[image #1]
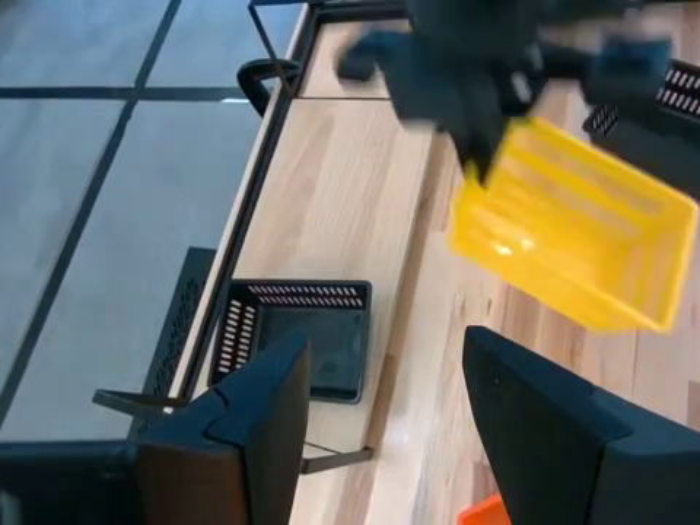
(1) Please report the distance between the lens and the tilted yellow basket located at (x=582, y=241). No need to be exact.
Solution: 15 inches
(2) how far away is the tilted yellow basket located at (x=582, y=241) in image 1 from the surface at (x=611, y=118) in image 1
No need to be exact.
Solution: 9 inches
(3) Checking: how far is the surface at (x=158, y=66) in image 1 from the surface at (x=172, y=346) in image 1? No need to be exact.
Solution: 68 inches
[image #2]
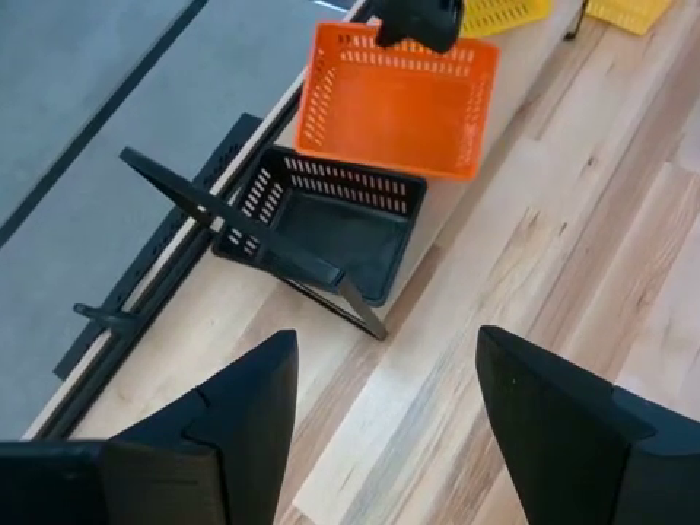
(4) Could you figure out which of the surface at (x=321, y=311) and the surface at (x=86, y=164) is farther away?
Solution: the surface at (x=86, y=164)
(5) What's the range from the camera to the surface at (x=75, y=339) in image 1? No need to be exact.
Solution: 68 inches
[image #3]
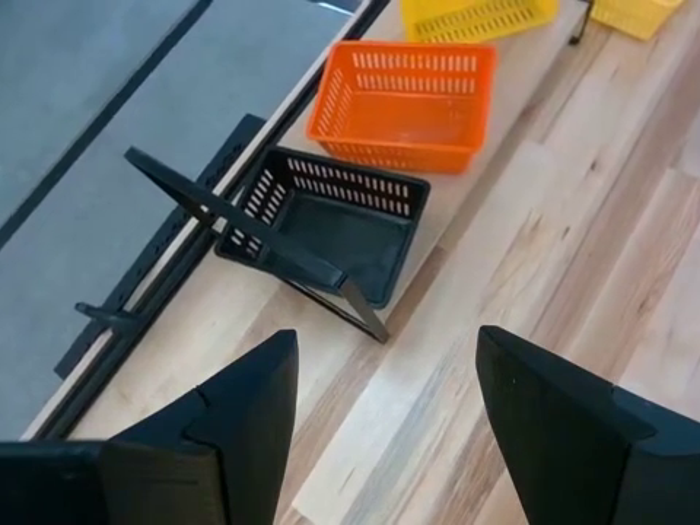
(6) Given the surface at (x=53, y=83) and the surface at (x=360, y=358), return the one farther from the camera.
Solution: the surface at (x=53, y=83)
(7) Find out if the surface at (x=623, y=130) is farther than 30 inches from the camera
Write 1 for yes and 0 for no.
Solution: 0
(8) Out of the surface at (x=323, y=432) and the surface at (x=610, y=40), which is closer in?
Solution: the surface at (x=323, y=432)
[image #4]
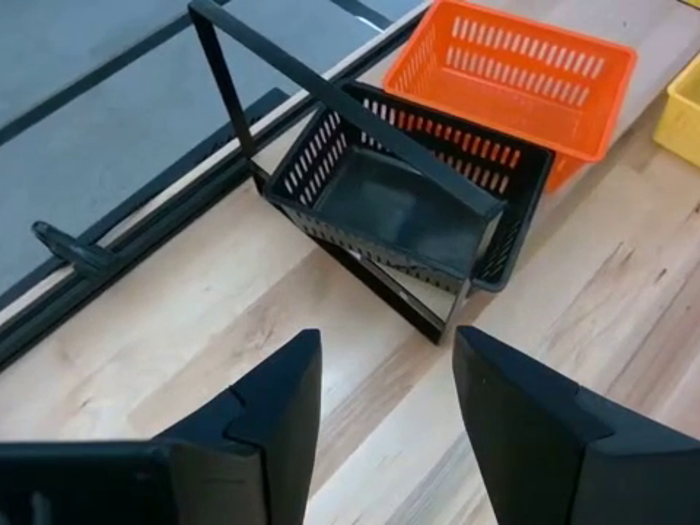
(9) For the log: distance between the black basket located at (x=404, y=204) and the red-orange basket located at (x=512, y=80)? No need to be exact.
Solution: 6 inches
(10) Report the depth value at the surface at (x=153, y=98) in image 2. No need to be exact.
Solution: 72 inches
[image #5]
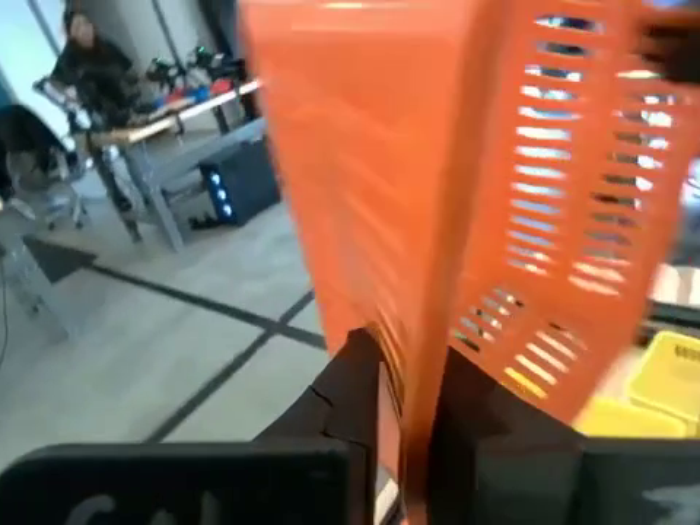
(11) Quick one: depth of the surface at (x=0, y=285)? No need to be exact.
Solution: 95 inches
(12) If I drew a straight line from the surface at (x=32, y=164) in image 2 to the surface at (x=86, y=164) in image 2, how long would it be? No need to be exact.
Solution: 10 inches
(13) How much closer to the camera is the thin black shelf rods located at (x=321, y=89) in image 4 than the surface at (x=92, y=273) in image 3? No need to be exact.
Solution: 54 inches
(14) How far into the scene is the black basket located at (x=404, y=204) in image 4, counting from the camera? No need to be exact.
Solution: 14 inches
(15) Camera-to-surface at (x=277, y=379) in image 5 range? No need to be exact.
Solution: 77 inches
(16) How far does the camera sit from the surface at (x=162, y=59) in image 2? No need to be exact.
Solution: 75 inches
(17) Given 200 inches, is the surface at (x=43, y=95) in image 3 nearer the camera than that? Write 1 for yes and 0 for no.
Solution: 1
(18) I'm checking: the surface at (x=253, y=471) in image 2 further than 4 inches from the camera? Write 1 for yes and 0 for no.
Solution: 0
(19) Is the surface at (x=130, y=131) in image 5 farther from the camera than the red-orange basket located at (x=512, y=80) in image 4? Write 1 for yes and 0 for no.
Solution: 1
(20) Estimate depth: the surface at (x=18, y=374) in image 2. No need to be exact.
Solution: 59 inches
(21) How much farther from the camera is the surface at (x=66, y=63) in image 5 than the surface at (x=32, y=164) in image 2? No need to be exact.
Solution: 47 inches
